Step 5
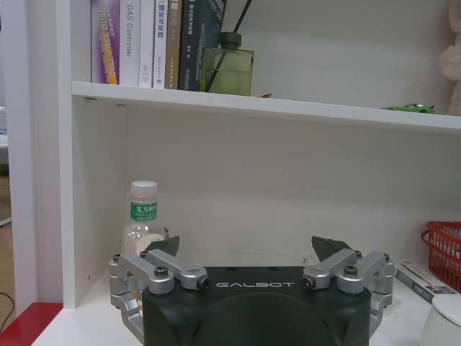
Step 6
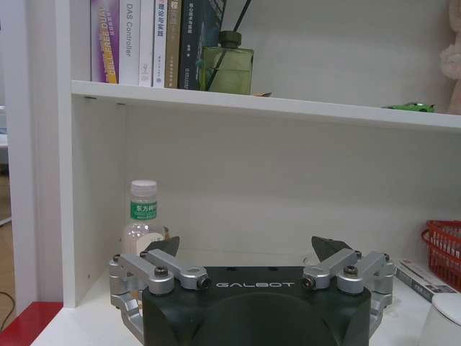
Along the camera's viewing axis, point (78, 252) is 442 millimeters out.
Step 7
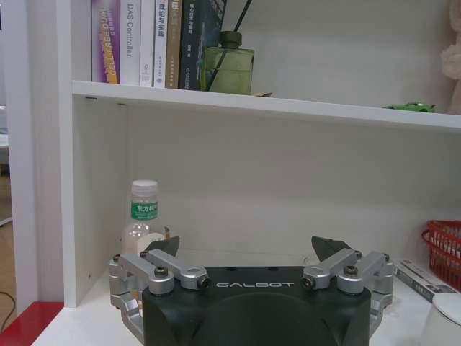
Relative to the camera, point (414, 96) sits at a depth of 649 millimeters.
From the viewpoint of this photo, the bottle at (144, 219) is 443 millimeters away.
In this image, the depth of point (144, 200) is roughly 439 millimeters.
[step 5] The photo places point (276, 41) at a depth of 615 millimeters.
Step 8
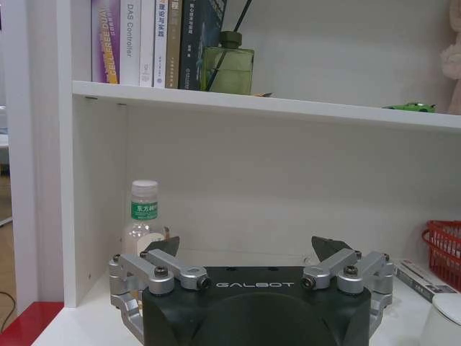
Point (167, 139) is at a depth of 645 millimeters.
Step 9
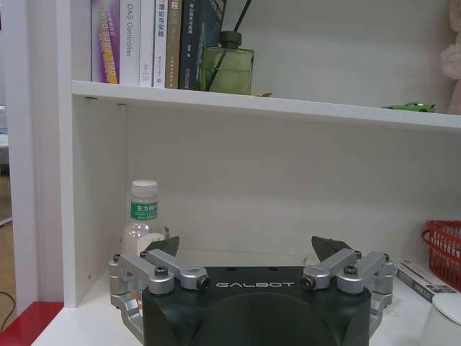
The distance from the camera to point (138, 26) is 426 millimeters.
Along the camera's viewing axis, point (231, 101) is 398 millimeters out.
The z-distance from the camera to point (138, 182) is 444 millimeters.
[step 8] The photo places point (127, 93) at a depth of 390 millimeters.
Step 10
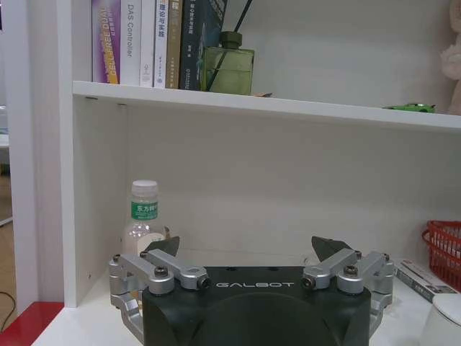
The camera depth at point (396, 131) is 662 millimeters.
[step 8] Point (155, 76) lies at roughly 438 millimeters from the camera.
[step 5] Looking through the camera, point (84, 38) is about 411 millimeters away.
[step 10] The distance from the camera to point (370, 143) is 664 millimeters.
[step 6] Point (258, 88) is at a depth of 631 millimeters.
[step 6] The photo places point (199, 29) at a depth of 435 millimeters.
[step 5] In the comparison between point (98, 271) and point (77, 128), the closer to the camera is point (77, 128).
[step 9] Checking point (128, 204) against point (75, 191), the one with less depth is point (75, 191).
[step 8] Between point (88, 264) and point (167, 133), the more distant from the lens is point (167, 133).
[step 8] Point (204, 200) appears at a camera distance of 674 millimeters.
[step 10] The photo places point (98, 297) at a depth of 481 millimeters.
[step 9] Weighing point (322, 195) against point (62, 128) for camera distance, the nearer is point (62, 128).
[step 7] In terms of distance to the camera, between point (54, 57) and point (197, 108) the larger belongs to point (54, 57).
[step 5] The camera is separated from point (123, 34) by 429 millimeters.
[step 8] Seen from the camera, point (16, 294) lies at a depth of 694 millimeters.
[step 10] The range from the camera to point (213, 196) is 673 millimeters.
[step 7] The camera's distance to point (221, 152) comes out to 655 millimeters.
